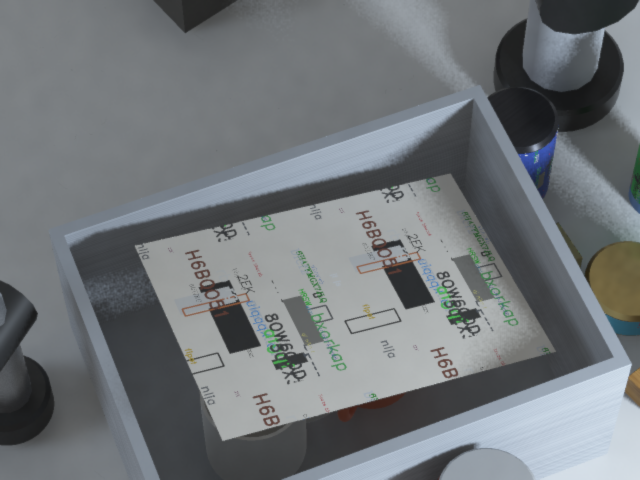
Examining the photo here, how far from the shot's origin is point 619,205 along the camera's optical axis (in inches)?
75.04

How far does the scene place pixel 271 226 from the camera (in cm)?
172.1

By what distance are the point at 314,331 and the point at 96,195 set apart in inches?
14.06

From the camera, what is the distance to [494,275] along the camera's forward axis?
5.626 ft

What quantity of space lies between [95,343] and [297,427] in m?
0.19

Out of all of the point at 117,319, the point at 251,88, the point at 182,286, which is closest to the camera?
the point at 182,286

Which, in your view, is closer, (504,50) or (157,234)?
(157,234)

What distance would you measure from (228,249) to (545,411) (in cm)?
29.9

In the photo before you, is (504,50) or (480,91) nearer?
(480,91)

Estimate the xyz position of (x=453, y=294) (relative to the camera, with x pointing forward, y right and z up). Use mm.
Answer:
(1695, 113, -46)

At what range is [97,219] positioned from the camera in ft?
5.58

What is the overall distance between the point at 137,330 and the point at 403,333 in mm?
294

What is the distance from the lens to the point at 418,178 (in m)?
1.84

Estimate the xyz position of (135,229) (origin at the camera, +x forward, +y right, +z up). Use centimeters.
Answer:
(172.8, -15.9, 0.9)

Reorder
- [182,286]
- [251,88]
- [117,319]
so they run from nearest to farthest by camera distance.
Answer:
[182,286] → [117,319] → [251,88]

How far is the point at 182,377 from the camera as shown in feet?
5.94

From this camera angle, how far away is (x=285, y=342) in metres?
1.64

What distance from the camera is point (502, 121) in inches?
71.80

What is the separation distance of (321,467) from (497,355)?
0.606 feet

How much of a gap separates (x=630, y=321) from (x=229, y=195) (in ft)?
1.25

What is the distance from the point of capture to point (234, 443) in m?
1.68

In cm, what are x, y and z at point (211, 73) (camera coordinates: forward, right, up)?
(199.0, -10.8, 16.5)
